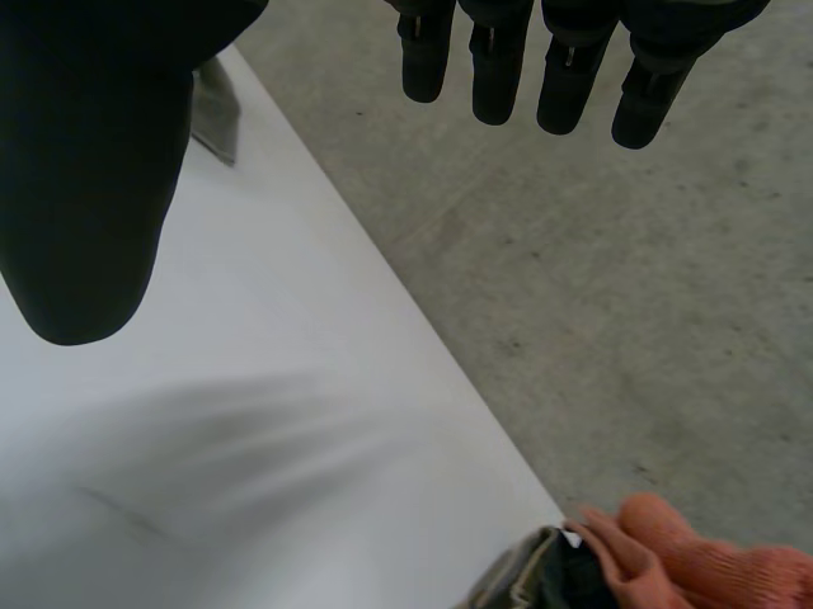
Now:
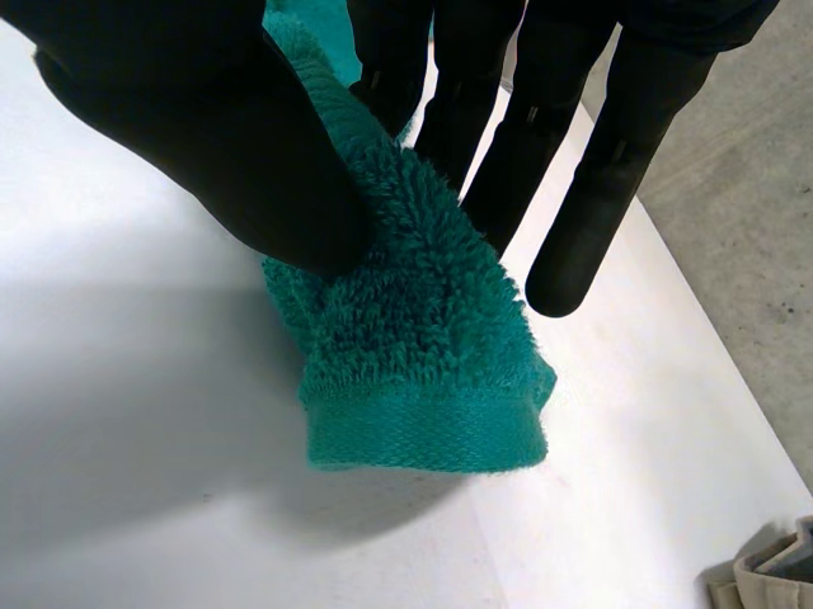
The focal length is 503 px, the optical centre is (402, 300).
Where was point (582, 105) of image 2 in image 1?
[326, 177]
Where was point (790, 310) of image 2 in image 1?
[516, 344]
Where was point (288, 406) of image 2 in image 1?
out of view
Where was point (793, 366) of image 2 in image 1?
[526, 393]
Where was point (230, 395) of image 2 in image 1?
out of view
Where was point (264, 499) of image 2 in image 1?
out of view
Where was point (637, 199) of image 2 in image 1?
[383, 260]
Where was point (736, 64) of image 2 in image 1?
[442, 140]
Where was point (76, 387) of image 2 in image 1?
out of view
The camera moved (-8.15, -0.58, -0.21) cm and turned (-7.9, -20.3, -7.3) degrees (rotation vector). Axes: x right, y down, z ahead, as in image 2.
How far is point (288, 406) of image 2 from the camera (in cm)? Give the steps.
Match in image 1: out of view, so can't triangulate
Estimated depth ≈ 16.4 cm
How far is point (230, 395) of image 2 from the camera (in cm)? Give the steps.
Match in image 1: out of view, so can't triangulate
Estimated depth ≈ 15.3 cm
